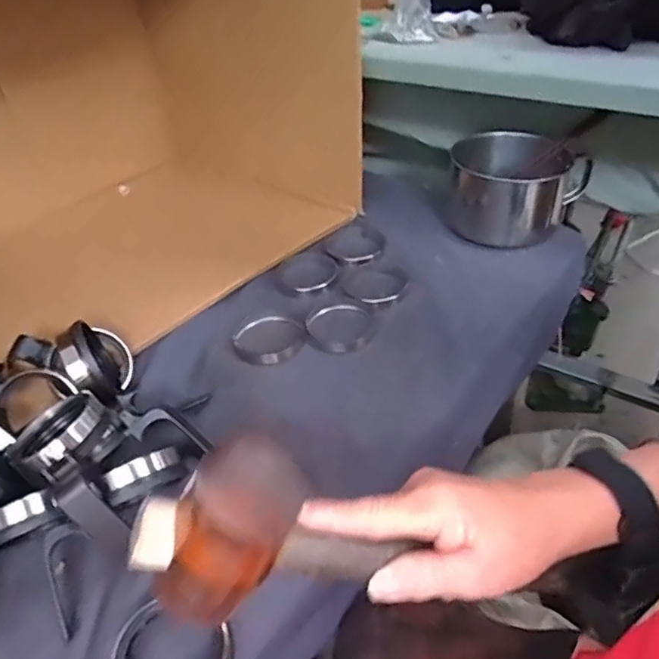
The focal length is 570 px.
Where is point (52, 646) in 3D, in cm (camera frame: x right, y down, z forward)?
(-17.5, 20.1, 36.2)

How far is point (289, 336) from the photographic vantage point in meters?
0.579

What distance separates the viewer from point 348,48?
0.622 metres

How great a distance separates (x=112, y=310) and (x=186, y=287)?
4.21 inches

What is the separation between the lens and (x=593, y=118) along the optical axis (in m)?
0.576

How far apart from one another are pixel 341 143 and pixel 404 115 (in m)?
0.093

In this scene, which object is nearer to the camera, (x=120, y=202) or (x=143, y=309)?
(x=143, y=309)

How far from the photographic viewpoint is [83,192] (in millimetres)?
819

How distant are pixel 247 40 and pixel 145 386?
469mm

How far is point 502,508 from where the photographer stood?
11.85 inches

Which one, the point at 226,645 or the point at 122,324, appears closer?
the point at 226,645

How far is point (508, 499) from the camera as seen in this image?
30.5cm

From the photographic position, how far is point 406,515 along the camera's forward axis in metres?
0.290

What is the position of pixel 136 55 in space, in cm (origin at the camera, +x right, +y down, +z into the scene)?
(-26.5, -37.6, 78.1)

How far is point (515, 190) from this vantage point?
0.629 meters

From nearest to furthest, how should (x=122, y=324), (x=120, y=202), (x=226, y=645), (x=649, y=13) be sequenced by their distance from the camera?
(x=226, y=645) → (x=649, y=13) → (x=122, y=324) → (x=120, y=202)

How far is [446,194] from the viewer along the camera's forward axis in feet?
2.324

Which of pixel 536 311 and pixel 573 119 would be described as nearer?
pixel 573 119

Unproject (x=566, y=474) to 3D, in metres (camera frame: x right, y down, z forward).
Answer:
(0.139, 0.085, 0.329)

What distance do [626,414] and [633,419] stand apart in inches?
0.66

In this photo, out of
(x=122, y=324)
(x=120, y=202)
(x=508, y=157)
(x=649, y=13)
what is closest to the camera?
(x=649, y=13)

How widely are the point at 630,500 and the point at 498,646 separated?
0.583 ft

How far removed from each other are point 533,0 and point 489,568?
59.9 cm
